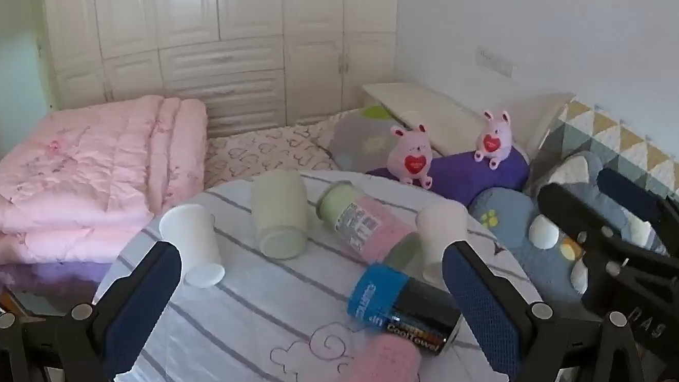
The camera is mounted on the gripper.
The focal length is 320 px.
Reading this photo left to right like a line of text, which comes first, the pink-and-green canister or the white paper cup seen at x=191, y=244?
the white paper cup
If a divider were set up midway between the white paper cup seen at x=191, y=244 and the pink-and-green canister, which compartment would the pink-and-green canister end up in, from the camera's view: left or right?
right
